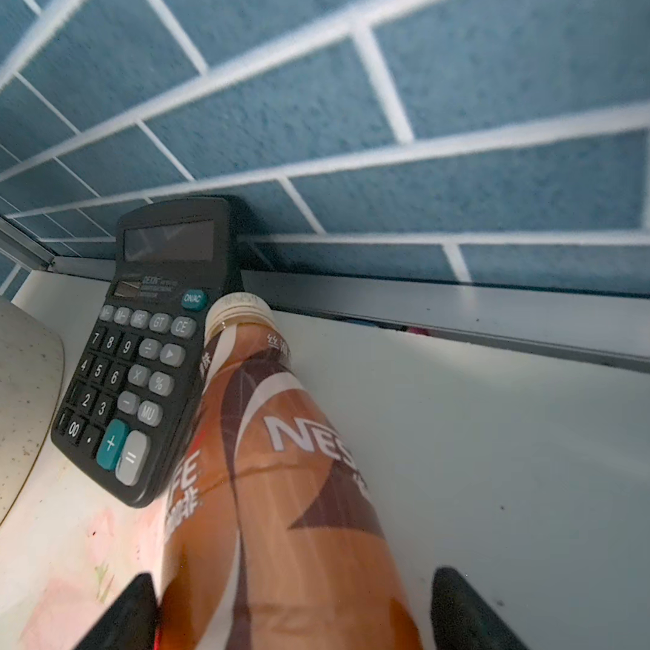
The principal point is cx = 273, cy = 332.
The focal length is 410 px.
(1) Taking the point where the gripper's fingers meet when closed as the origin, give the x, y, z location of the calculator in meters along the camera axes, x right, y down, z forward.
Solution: (-0.081, -0.026, 0.115)
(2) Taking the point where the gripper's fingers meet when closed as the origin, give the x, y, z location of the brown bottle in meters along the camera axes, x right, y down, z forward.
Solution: (0.001, -0.005, -0.020)
